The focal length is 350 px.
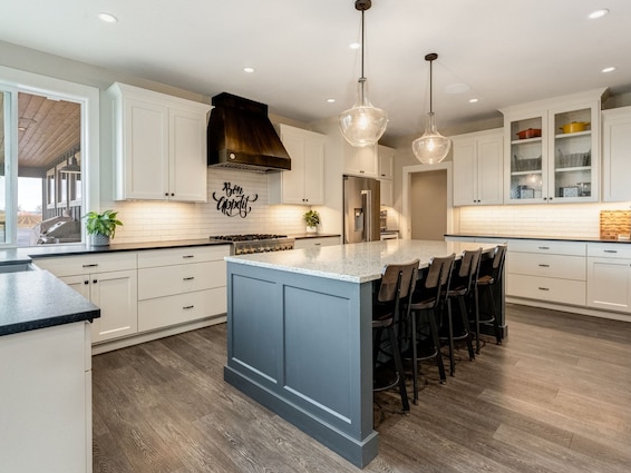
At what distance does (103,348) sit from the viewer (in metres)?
3.25

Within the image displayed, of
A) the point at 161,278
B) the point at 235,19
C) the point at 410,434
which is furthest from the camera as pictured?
the point at 161,278

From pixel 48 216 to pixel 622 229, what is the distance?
258 inches

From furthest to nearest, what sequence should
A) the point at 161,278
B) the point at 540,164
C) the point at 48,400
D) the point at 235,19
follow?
the point at 540,164, the point at 161,278, the point at 235,19, the point at 48,400

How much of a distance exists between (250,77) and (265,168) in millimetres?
1203

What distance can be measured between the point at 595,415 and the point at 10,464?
9.37 ft

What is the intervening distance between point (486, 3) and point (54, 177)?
4.12 meters

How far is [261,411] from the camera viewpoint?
2.28 m

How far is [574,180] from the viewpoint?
181 inches

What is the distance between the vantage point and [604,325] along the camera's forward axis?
13.1ft

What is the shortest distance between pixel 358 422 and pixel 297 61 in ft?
10.5

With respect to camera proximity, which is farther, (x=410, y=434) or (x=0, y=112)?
(x=0, y=112)

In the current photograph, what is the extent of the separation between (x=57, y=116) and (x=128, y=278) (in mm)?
1846

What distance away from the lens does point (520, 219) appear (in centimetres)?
531

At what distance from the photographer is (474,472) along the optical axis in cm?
174

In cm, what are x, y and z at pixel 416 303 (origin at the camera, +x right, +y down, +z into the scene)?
(68, 45, 243)

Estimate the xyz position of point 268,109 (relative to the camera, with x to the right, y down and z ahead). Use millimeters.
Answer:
(-670, -1799, 4945)

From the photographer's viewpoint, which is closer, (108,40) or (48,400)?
(48,400)

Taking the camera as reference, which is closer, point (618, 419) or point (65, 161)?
point (618, 419)

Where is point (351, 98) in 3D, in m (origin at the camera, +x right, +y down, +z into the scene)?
(0.47, -1.79, 4.54)

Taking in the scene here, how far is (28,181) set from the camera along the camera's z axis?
3.32m

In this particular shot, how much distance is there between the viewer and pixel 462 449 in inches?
74.8

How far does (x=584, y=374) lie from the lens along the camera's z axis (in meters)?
2.76
